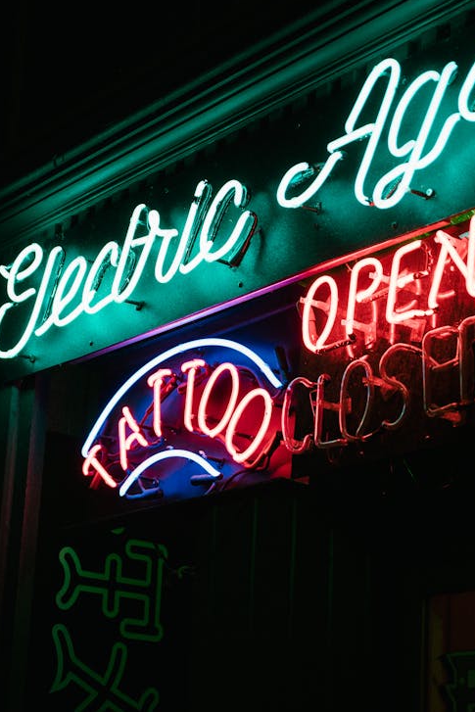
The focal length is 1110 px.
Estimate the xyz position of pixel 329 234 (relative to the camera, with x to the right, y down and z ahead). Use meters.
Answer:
(0.43, -0.56, 5.14)

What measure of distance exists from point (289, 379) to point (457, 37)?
1.85 m

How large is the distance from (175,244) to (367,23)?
1.57 metres

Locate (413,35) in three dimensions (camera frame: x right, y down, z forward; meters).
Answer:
(0.80, -1.46, 5.10)

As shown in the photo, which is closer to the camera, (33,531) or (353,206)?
(353,206)

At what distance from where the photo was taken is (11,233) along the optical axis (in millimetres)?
7250

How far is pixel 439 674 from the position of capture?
17.1 ft

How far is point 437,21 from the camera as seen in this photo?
4987 millimetres

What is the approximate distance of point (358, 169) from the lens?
5047 mm

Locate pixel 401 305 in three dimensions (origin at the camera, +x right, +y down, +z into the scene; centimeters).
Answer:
(71, -22, 483)

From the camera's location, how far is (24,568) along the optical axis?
6416mm

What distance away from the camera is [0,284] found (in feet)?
23.7

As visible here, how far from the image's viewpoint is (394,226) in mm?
4809

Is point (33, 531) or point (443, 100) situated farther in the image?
point (33, 531)

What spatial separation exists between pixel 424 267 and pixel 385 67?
3.14 feet

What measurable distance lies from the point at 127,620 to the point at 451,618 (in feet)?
6.92

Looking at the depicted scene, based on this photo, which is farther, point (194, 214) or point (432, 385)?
point (194, 214)

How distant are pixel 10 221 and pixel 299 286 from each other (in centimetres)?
231

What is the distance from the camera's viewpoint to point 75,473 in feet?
22.1

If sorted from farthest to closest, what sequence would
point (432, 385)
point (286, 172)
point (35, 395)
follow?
point (35, 395)
point (286, 172)
point (432, 385)

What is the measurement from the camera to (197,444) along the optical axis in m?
6.17

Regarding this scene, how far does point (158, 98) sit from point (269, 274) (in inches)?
53.8

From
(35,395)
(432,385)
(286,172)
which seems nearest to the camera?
(432,385)
